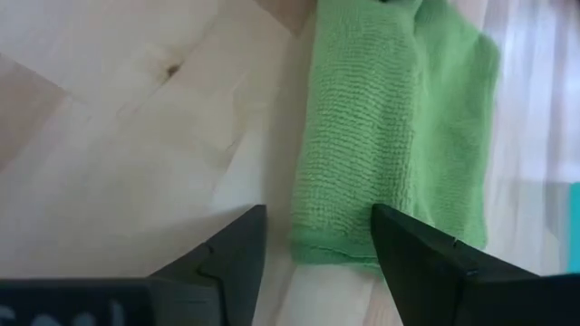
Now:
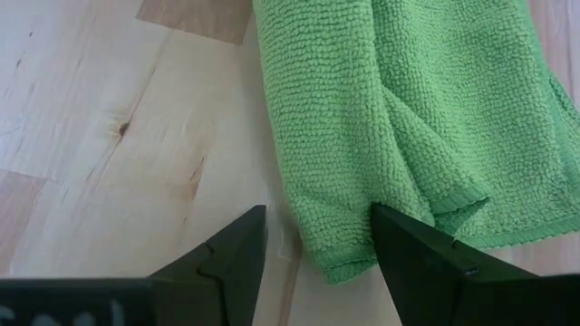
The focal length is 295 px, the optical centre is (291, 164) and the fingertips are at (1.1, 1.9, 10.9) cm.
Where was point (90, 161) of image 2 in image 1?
[126, 91]
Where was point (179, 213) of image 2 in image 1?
[209, 177]
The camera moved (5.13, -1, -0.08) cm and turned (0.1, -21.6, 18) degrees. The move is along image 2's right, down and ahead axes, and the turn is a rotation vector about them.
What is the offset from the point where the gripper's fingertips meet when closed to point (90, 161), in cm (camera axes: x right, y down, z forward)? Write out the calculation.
Match in image 1: (126, 91)
Lens distortion: small
Without the rotation = (126, 91) rotated by (-0.1, 21.6, -18) degrees = (238, 132)
Disparity in x = 238 - 90 = 148 px
Pixels from centre = 238 - 291 = -53 px
Depth = (focal length × move right - pixels from centre × move ahead) / disparity = (295 × 5.13 - (-53) × (-0.08)) / 148 = (1513.35 - 4.24) / 148 = 1509.11 / 148 = 10.2 cm
Right of the camera = (x - centre x) × depth / focal length = (90 - 291) × 10.2 / 295 = -6.9 cm
Down from the camera = (y - centre y) × depth / focal length = (161 - 164) × 10.2 / 295 = -0.1 cm
Offset = (right, down, depth) - fingertips = (-6.9, -0.1, 10.2) - (1.1, 1.9, 10.9) = (-8.0, -2.0, -0.7) cm
Would closing now pinch that exact spot? no
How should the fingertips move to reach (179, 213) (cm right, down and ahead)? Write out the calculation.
Match in image 1: (209, 177)
Lens distortion: small
Without the rotation = (209, 177) rotated by (-0.1, 21.6, -18) degrees = (328, 184)
Disparity in x = 328 - 179 = 149 px
Pixels from centre = 328 - 291 = 37 px
Depth = (focal length × move right - pixels from centre × move ahead) / disparity = (295 × 5.13 - 37 × (-0.08)) / 149 = (1513.35 - (-2.96)) / 149 = 1516.31 / 149 = 10.2 cm
Right of the camera = (x - centre x) × depth / focal length = (179 - 291) × 10.2 / 295 = -3.9 cm
Down from the camera = (y - centre y) × depth / focal length = (213 - 164) × 10.2 / 295 = 1.7 cm
Offset = (right, down, depth) - fingertips = (-3.9, 1.7, 10.2) - (1.1, 1.9, 10.9) = (-5.0, -0.2, -0.7) cm
Would closing now pinch that exact spot? maybe
